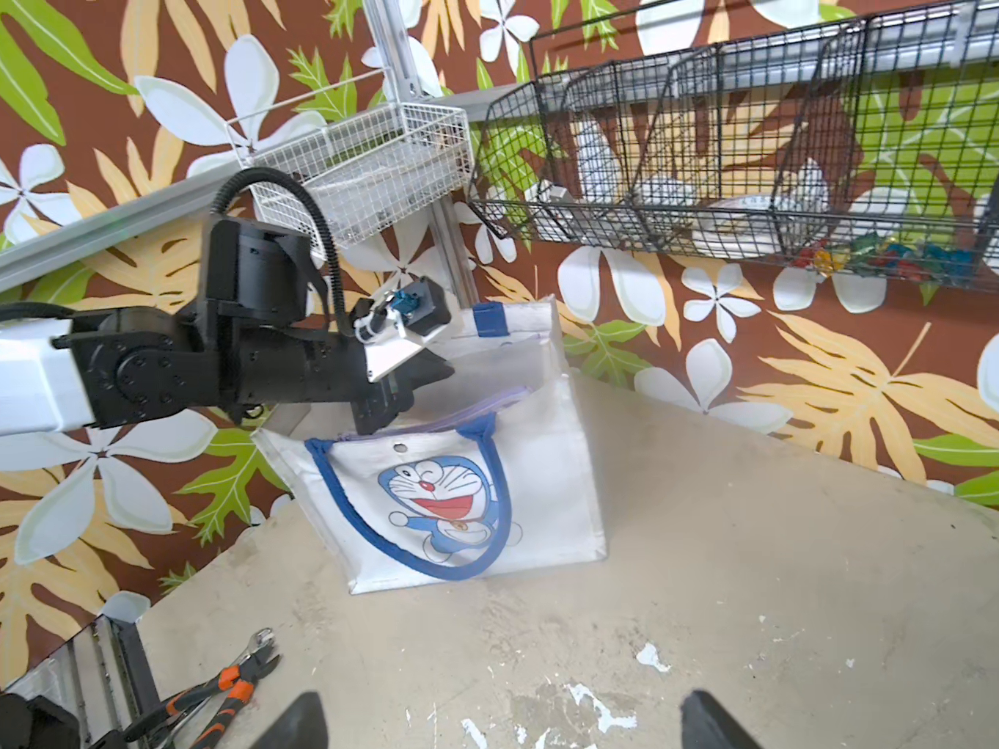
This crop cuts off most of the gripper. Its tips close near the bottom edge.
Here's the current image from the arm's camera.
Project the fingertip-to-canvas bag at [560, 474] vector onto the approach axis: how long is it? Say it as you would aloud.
Thirty-six centimetres

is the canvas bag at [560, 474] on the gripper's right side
Yes

